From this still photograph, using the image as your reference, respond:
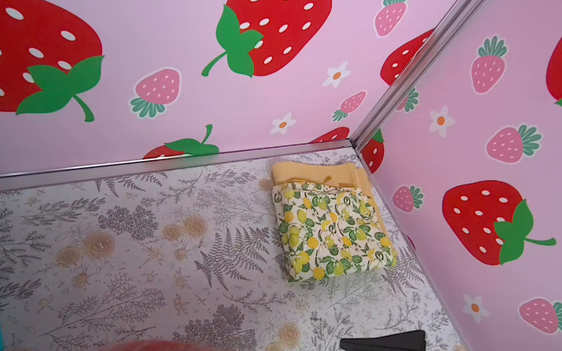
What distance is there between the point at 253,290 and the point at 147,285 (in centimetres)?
16.7

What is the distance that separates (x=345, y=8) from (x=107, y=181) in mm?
473

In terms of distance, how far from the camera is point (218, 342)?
1.687 feet

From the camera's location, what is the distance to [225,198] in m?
0.662

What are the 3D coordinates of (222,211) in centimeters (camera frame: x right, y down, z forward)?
(-10.6, 6.6, 64.2)

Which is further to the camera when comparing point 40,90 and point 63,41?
point 40,90

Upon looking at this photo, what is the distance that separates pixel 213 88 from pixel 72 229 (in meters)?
0.295

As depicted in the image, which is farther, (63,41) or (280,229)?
(280,229)

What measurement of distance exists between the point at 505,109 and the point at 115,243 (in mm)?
724

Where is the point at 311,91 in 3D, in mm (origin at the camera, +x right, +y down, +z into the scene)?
(64, -156, 716)

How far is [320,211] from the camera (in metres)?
0.674

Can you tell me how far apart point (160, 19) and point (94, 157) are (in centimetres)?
26.0

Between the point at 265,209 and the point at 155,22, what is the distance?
0.353 metres

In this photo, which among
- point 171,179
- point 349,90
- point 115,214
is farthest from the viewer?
point 349,90

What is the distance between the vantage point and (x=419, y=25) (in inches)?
27.39

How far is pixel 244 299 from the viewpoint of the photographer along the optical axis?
1.858 ft

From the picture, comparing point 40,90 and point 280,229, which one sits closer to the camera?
point 40,90

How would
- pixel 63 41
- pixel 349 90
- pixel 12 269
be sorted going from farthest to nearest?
pixel 349 90 > pixel 12 269 > pixel 63 41

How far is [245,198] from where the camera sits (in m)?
0.680

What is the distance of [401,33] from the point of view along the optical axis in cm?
69.2

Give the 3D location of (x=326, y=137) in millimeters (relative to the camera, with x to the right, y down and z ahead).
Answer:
(119, -86, 889)

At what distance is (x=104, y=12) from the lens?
432mm

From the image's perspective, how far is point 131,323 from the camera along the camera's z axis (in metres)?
0.486
